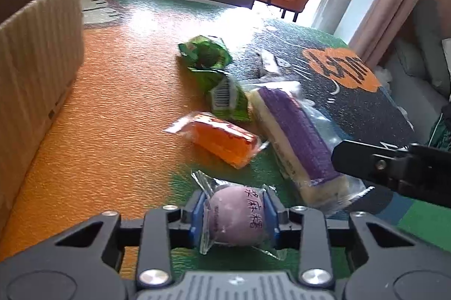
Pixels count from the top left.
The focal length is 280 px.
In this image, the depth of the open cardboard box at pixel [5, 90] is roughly 97 mm.
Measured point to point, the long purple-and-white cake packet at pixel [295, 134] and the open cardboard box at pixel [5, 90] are 184 mm apart.
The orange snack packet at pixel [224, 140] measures 25 mm across.
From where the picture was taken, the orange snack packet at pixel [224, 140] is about 192 mm away.
